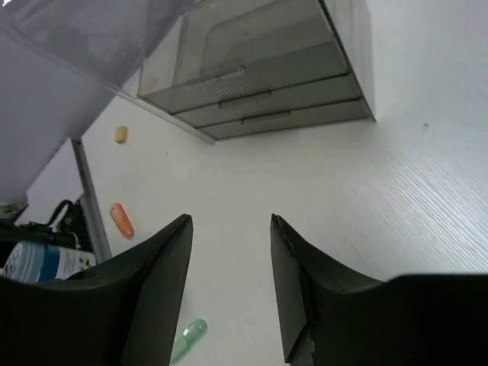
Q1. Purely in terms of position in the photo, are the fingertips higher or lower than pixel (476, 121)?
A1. Lower.

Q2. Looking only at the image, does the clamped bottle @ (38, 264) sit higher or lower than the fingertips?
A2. Lower.

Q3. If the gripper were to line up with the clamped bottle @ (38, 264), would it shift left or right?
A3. Left.

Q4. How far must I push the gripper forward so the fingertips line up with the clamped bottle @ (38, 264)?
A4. ~39 mm.

